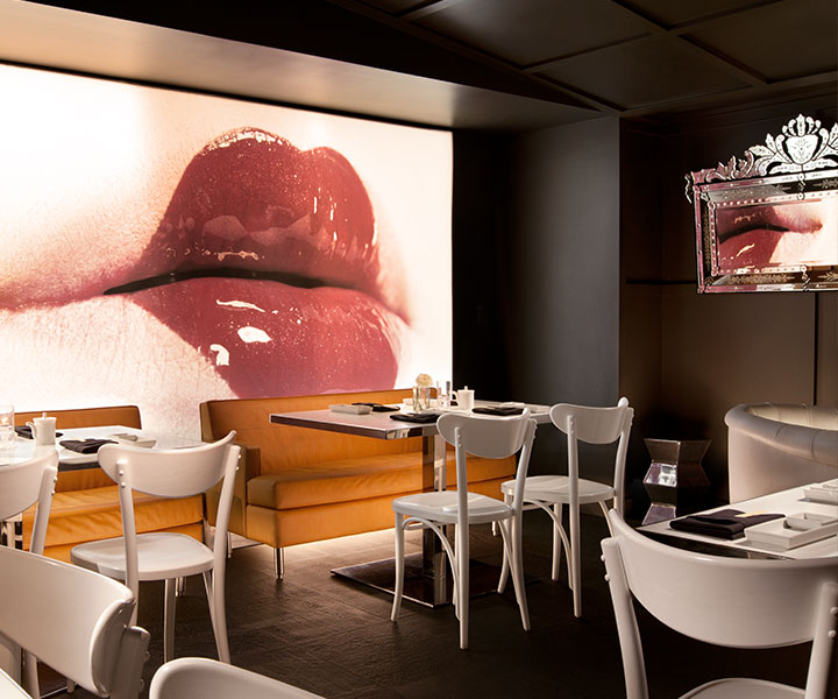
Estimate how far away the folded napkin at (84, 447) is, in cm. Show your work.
Opposite edges: (60, 446), (116, 443)
Actual size ≈ 20.8 cm
Size in pixels = √((116 - 60)² + (446 - 443)²) = 56 px
Focal length ≈ 920 px
Distance = focal length · actual size / size in pixels = 920 · 20.8 / 56 = 341.7 cm
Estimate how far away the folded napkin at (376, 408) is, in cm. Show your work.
Opposite edges: (351, 405), (398, 405)
Actual size ≈ 24.5 cm
Size in pixels = 398 - 351 = 47 px
Distance = focal length · actual size / size in pixels = 920 · 24.5 / 47 = 479.6 cm
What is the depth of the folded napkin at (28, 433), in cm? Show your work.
Opposite edges: (15, 426), (61, 436)
Actual size ≈ 20.2 cm
Size in pixels = √((61 - 15)² + (436 - 426)²) = 47 px
Distance = focal length · actual size / size in pixels = 920 · 20.2 / 47 = 395.4 cm
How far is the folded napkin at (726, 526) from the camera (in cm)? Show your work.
Opposite edges: (670, 526), (784, 515)
Actual size ≈ 26.9 cm
Size in pixels = √((784 - 670)² + (526 - 515)²) = 115 px
Distance = focal length · actual size / size in pixels = 920 · 26.9 / 115 = 215.2 cm
